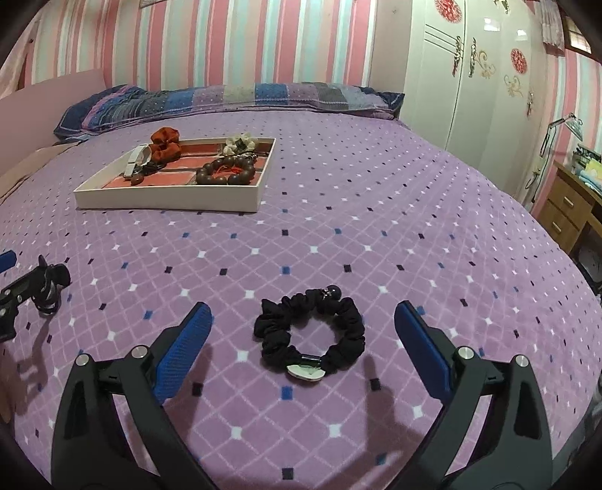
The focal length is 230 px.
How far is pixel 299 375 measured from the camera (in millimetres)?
113

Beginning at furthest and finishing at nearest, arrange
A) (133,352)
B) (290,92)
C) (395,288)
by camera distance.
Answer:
(290,92) > (395,288) > (133,352)

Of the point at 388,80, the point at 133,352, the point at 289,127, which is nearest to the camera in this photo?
the point at 133,352

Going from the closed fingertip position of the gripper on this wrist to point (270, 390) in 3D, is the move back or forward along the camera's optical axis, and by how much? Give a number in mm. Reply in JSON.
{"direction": "back", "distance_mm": 18}

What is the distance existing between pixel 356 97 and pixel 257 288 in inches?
52.06

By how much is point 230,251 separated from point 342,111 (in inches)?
44.86

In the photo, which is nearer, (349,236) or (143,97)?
(349,236)

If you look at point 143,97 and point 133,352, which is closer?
point 133,352

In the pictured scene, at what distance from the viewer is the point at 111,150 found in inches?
20.60

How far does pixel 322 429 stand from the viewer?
9.5cm

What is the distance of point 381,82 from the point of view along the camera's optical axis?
1.253 metres

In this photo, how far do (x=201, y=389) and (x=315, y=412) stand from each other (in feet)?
0.219

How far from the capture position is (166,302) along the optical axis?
15.3 cm

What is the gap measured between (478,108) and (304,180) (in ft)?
5.175

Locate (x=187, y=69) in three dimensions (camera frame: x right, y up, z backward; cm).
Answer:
(-86.4, 129.8, -126.7)

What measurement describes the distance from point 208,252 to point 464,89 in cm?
165.7

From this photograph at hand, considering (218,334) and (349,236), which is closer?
(218,334)

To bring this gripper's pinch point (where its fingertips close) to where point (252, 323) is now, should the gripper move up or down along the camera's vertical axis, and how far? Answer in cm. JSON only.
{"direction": "down", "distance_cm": 2.0}

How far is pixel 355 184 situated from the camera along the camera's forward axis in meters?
0.355

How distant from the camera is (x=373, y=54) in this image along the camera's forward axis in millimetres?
1295

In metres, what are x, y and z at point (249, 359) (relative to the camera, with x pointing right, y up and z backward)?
(-0.031, -0.072, -0.127)

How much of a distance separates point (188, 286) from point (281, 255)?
0.278ft

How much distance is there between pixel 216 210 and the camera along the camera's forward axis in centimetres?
26.4

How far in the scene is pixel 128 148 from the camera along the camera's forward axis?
0.516 meters

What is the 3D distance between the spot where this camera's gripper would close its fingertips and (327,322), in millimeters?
37

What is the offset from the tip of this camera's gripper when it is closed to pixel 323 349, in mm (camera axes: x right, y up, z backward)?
(14, -33, -8)

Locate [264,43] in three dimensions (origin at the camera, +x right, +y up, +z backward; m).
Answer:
(-0.265, 1.429, -1.231)
